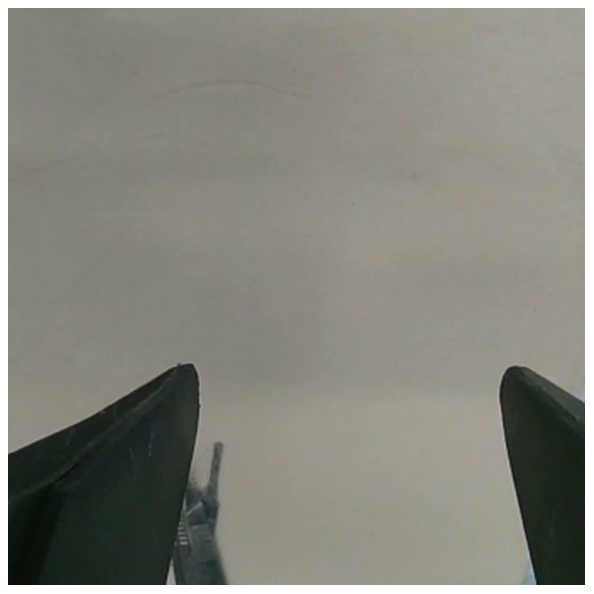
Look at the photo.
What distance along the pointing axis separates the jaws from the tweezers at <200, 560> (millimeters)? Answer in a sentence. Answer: Ignoring sideways offset, the tweezers at <200, 560> are ahead of the fingertips along the gripper's pointing direction by 28 mm.
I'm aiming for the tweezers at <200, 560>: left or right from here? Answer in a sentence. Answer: To reach the tweezers at <200, 560>, the hand has to go left.
